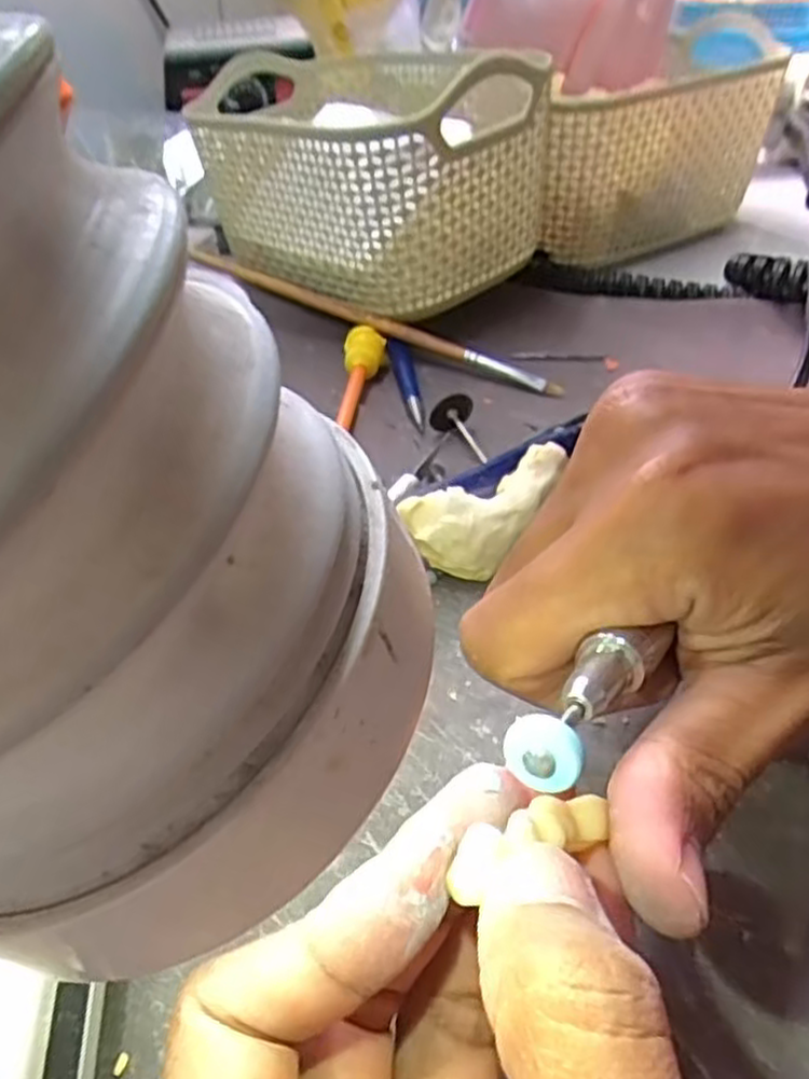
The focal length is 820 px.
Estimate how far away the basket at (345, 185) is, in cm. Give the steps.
Endpoints: (186, 125), (548, 125)
Physical size ≈ 17.9 cm
Apparent size = 548 - 186 = 362 px
Depth = focal length * physical size / apparent size = 820 * 17.9 / 362 = 40.5 cm
